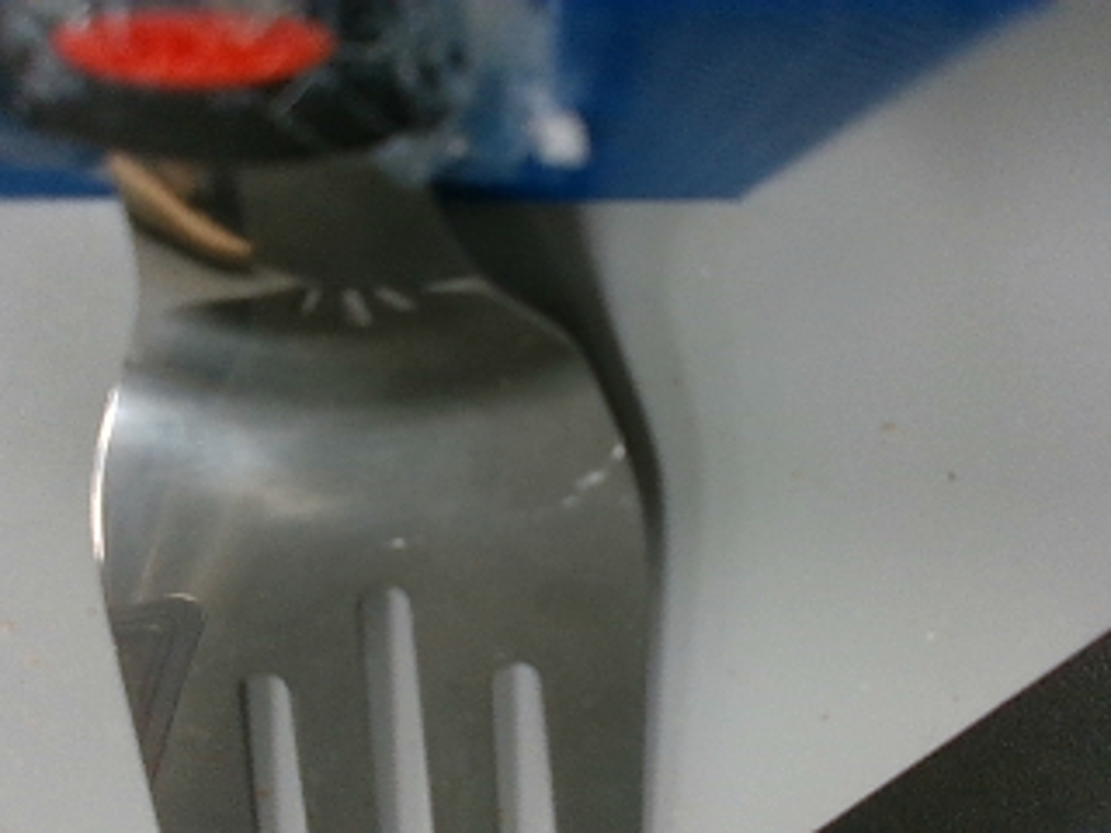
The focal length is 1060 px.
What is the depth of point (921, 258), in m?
0.081
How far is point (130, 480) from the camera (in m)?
0.078
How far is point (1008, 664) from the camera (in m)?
0.096
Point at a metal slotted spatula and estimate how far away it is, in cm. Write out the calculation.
Position in the image: (376, 567)
Edge pixels: (105, 557), (644, 557)
Size in pixels = 644 - 105 = 539 px
Real size: about 4.1 cm
Depth = focal length * real size / size in pixels = 1060 * 4.1 / 539 = 8.1 cm
